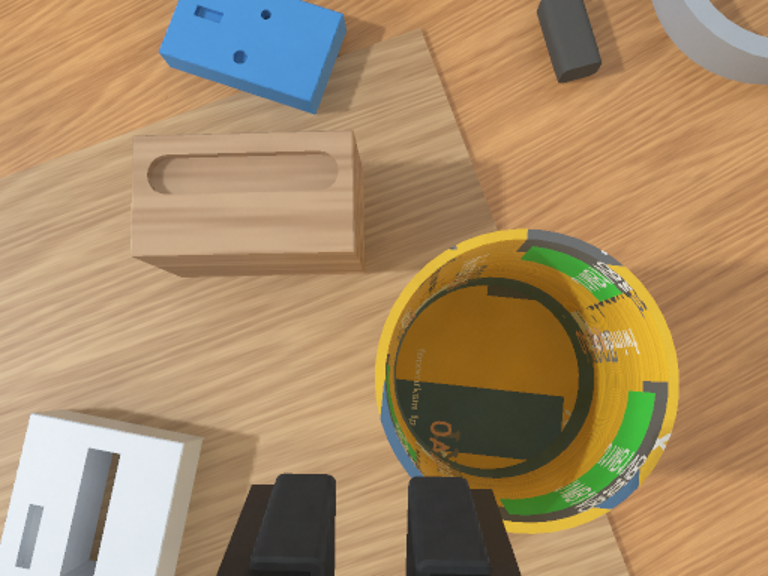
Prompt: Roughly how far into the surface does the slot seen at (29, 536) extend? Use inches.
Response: 0.2

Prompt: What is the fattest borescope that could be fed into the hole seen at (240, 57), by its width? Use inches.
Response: 0.2

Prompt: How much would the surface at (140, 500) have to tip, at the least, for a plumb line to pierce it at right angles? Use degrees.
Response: 0

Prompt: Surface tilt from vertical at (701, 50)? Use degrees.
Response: 0

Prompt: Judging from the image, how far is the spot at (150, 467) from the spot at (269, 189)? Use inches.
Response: 4.3

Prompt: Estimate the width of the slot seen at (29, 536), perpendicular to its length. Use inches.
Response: 0.2

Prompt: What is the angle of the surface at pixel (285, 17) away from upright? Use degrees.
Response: 90

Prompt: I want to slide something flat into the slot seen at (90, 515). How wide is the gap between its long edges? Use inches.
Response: 0.5

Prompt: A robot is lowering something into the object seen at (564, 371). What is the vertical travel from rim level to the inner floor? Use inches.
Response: 4.0

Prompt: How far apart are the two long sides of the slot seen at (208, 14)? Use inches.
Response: 0.2

